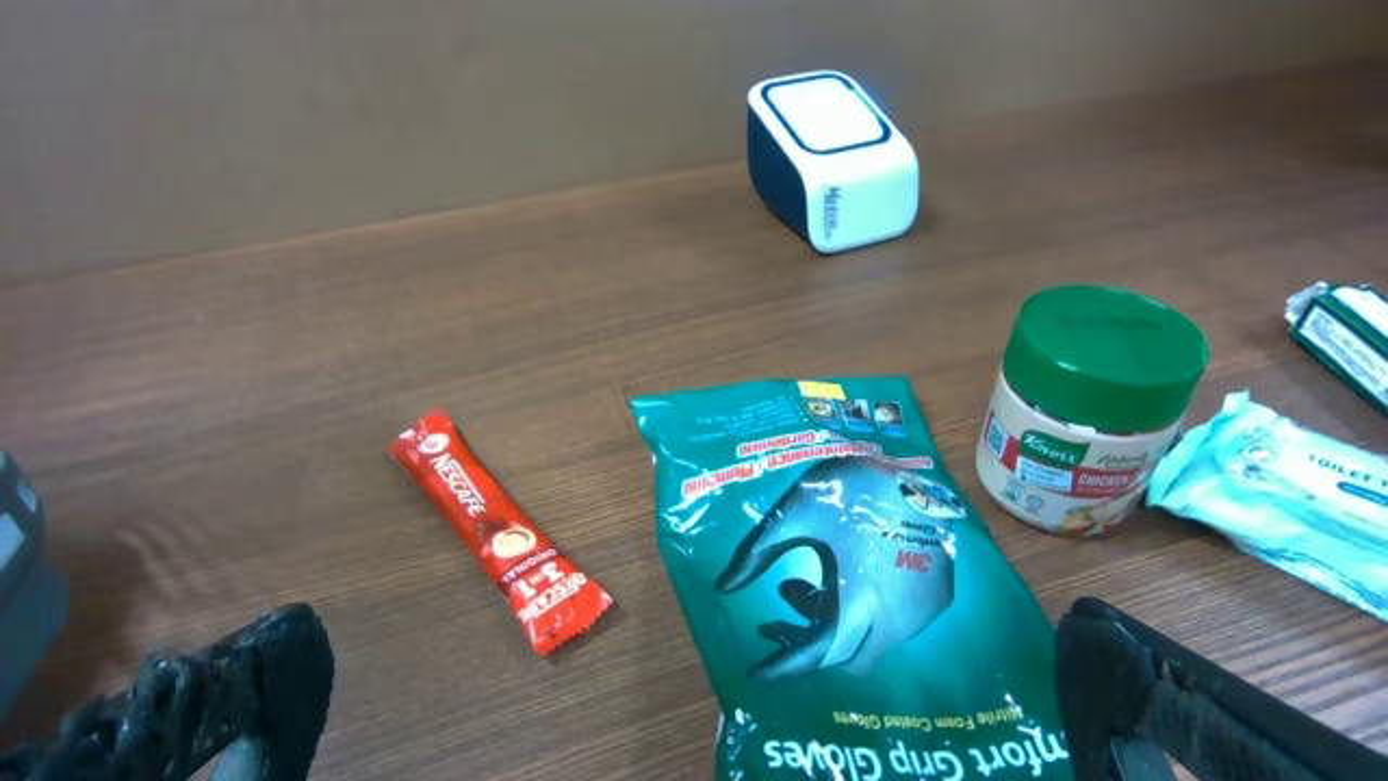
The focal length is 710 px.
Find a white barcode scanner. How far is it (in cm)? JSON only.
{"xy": [831, 155], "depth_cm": 46.7}
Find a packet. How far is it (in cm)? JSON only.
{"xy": [870, 625], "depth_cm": 24.4}
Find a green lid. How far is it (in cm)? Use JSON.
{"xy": [1107, 359], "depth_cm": 25.5}
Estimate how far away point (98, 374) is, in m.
0.434
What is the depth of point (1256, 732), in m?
0.064
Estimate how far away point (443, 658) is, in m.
0.268
